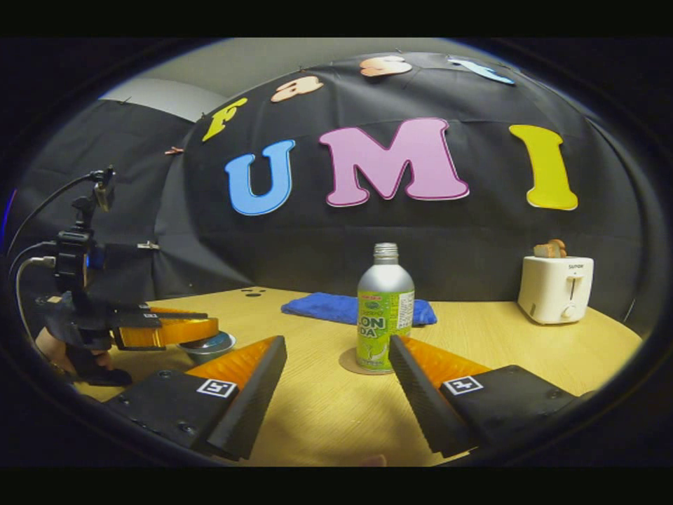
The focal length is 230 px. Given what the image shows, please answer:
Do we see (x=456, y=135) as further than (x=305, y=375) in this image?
Yes

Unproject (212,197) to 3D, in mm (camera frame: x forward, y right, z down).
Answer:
(707, -457, -233)

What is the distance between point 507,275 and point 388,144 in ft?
1.510

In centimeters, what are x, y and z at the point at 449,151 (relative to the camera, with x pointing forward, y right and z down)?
(41.0, 25.4, -26.2)

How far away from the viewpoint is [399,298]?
22.0 centimetres

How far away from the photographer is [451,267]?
1.598 ft

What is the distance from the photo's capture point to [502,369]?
0.225ft

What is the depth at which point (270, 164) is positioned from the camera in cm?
60.2

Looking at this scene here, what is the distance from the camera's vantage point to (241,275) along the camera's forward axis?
782mm

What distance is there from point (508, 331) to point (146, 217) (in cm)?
116.7

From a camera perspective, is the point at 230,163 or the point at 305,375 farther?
the point at 230,163

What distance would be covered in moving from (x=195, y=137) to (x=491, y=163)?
3.457ft

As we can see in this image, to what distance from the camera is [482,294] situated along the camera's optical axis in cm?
46.9

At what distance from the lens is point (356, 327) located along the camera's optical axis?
1.338 feet

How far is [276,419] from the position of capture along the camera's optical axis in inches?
5.81

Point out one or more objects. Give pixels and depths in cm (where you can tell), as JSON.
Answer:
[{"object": "folded blue towel", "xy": [334, 309], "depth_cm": 48.2}, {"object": "white toaster", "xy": [554, 287]}, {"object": "round coaster", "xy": [350, 362], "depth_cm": 26.5}, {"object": "pale teacup", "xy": [208, 346], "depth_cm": 20.9}]

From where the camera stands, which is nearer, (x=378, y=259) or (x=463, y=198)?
(x=378, y=259)

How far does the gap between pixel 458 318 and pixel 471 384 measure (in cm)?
40.0
